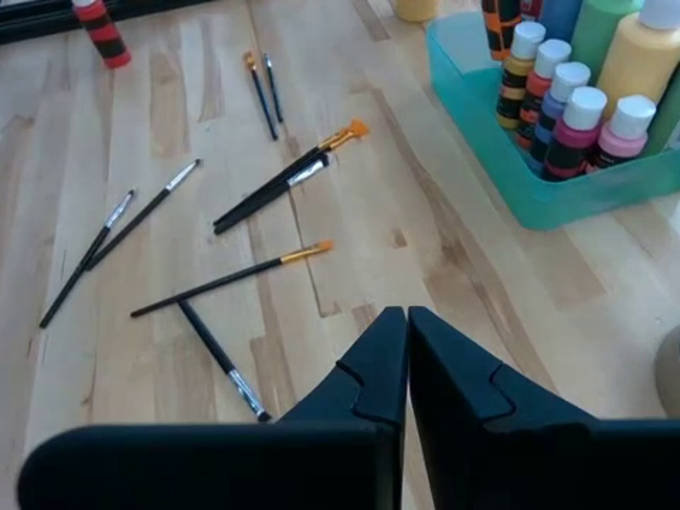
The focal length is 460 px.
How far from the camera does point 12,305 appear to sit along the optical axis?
40.2 centimetres

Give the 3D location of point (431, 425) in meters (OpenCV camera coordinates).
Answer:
(0.017, 0.032, 0.084)

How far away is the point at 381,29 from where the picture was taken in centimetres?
59.3

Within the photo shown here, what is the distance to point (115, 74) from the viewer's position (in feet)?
1.957

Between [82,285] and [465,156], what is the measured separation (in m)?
0.367

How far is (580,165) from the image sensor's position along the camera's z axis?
0.361 m

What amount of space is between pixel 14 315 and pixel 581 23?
0.523 meters

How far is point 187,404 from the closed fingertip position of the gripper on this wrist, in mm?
271

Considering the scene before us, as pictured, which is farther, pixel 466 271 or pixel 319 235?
pixel 319 235

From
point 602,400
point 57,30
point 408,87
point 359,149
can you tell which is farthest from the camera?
point 57,30

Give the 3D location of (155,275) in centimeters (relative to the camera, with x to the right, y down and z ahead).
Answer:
(-15.7, 1.8, 40.3)

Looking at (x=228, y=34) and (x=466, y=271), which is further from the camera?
(x=228, y=34)

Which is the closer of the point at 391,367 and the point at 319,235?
the point at 391,367

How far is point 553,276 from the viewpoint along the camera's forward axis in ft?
1.167

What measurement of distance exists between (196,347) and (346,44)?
1.384 ft

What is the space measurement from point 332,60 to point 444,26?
0.151 metres

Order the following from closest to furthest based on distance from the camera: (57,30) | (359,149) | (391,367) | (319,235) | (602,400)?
(391,367) < (602,400) < (319,235) < (359,149) < (57,30)

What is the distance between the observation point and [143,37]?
2.118 feet

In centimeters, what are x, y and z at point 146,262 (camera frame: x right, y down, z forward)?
(-16.8, 0.7, 41.3)

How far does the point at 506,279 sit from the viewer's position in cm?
35.9

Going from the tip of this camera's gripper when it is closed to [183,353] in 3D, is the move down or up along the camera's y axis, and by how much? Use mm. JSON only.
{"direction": "down", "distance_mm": 57}

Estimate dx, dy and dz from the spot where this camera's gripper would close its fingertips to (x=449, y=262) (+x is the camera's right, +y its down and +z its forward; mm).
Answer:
(73, -12, 267)

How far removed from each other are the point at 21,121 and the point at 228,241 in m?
0.340

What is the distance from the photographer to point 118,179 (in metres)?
0.480

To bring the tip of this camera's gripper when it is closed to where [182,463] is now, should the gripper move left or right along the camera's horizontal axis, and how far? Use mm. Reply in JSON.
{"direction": "left", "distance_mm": 29}

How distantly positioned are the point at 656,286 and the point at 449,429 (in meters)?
0.353

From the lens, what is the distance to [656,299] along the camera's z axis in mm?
334
